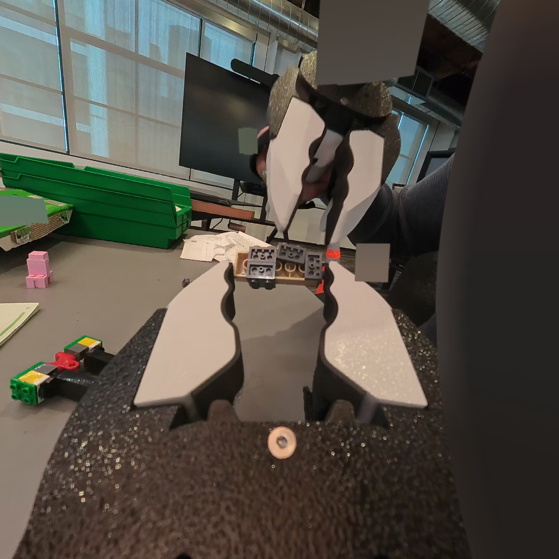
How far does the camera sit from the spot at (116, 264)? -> 15.3 inches
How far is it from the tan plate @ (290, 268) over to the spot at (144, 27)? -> 180.1 inches
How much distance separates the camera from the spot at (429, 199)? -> 13.1 inches
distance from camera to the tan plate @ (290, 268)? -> 5.3 inches
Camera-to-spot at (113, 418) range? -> 2.2 inches
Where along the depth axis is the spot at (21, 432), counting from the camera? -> 5.4 inches
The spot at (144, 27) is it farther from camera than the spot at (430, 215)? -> yes
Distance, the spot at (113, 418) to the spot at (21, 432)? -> 5.8 inches
